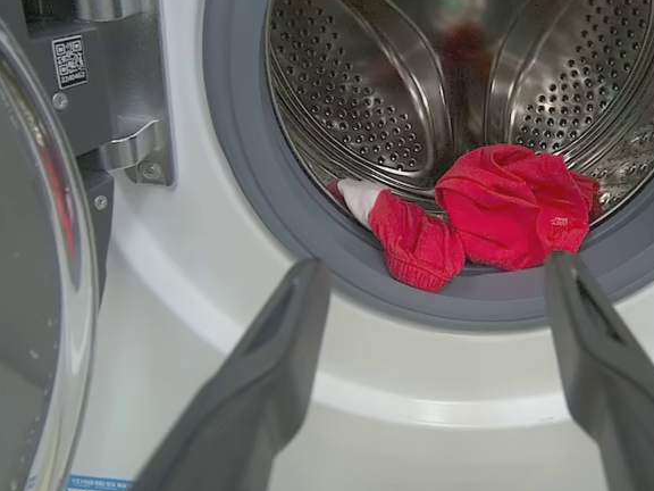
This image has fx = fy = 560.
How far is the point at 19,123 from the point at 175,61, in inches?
about 6in

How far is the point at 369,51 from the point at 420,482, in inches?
about 16in

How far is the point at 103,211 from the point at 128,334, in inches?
about 4in

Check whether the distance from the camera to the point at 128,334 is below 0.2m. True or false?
false

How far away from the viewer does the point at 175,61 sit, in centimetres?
about 29cm

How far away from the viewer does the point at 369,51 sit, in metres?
about 0.58m

